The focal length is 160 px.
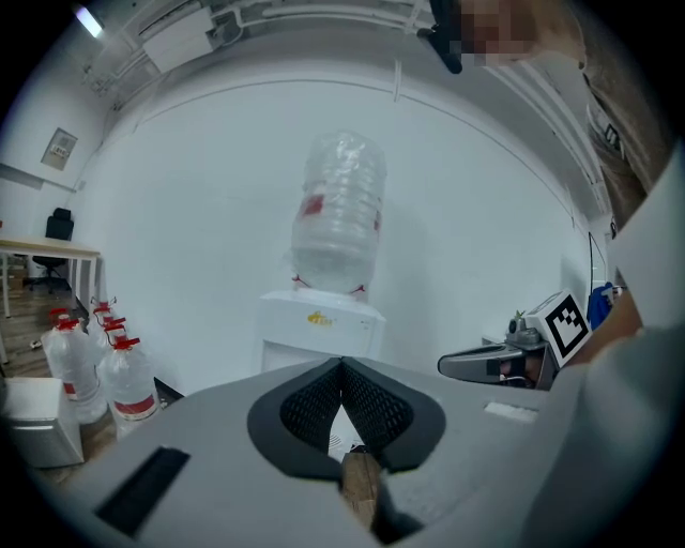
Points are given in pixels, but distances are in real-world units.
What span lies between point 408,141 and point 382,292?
81.8 centimetres

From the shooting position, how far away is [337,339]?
34.3 centimetres

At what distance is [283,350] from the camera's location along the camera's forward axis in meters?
0.345

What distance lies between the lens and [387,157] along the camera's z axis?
0.680 meters

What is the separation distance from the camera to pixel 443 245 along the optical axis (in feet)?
2.224

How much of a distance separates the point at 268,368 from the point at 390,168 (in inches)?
35.92

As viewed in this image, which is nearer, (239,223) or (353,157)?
(353,157)

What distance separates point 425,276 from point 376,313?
1.343ft

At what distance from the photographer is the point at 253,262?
0.625 meters

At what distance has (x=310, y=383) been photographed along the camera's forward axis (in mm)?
66

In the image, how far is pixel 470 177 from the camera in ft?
2.330

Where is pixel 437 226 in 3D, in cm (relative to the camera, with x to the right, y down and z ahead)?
(45.2, -22.4, 68.0)

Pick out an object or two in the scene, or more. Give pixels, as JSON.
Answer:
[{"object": "spare bottles", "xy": [119, 378]}, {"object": "water dispenser", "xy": [318, 334]}]

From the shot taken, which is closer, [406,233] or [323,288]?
[323,288]

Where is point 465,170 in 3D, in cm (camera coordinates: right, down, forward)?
(72.2, -60.2, 71.0)

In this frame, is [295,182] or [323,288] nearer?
[323,288]

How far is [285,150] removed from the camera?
0.654 m

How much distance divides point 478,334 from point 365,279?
743 mm
